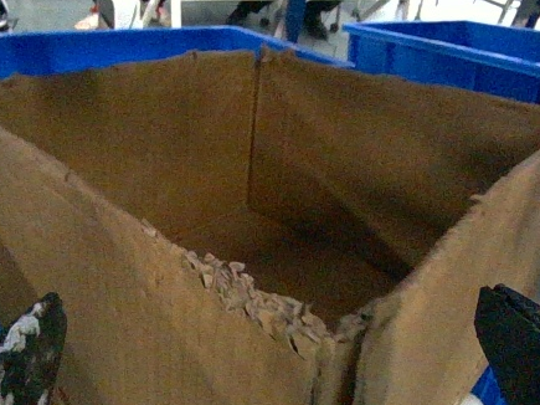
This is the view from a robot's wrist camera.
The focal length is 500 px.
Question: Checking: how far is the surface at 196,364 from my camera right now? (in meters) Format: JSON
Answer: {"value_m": 0.167}

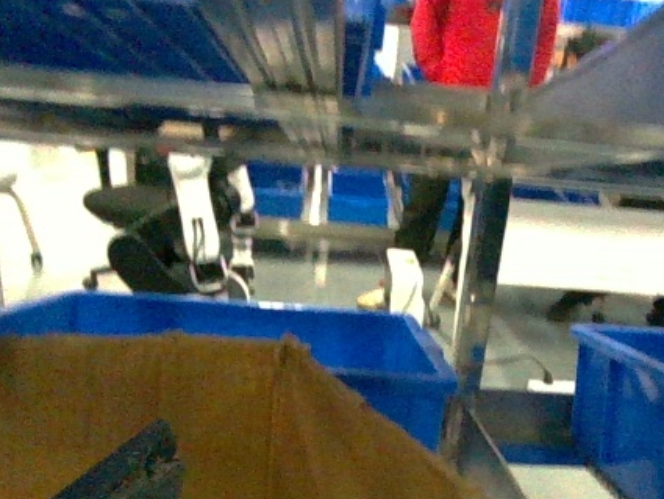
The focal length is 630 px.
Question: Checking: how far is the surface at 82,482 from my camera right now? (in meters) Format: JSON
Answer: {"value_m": 0.079}

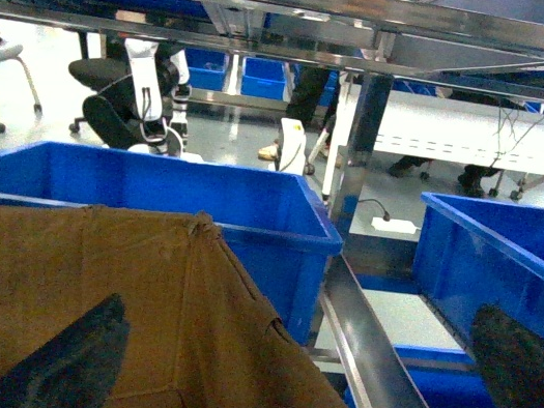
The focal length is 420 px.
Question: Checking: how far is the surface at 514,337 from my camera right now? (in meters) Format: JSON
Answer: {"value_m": 0.084}

